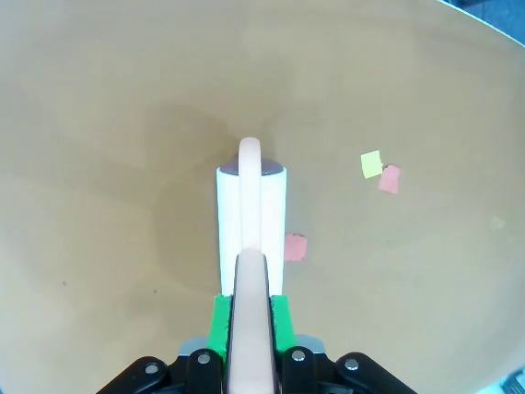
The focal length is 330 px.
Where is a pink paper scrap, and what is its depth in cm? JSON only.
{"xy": [295, 246], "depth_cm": 26.6}
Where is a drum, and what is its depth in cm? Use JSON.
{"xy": [228, 221], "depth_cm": 19.6}
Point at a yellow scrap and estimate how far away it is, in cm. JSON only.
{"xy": [372, 163], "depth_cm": 25.5}
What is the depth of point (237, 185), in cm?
18.2
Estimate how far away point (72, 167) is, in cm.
20.5
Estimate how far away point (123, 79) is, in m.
0.193
